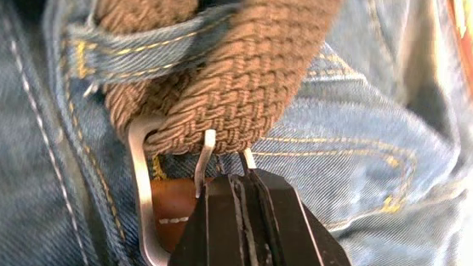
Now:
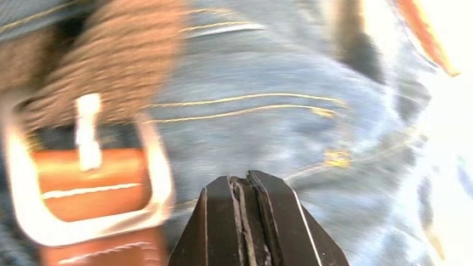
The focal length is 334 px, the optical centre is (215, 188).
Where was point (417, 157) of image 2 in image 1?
[456, 211]
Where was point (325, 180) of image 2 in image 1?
[381, 227]
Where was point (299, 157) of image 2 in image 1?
[364, 202]
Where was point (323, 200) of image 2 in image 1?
[376, 244]
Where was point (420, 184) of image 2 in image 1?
[451, 236]
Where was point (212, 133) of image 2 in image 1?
[300, 169]
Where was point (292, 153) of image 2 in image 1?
[360, 197]
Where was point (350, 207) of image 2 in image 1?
[396, 255]
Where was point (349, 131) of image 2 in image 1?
[409, 181]
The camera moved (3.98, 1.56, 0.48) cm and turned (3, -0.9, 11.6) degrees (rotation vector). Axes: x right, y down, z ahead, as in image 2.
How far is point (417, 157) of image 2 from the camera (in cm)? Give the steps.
Match in image 1: (456, 211)
Lens distortion: too large to triangulate
Depth by eye ≈ 23.6 cm
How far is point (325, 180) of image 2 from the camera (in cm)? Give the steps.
Match in image 1: (381, 227)
Lens distortion: small
With the camera's turn undone = (381, 227) rotated by (-3, 0.9, -11.6) degrees = (395, 210)
Disparity in x = 395 - 325 = 70 px
Pixels from centre = 395 - 215 = 180 px
Depth = (focal length * move right - pixels from centre * move ahead) / disparity = (334 * 3.98 - 180 * 0.48) / 70 = (1329.32 - 86.4) / 70 = 1242.92 / 70 = 17.8 cm
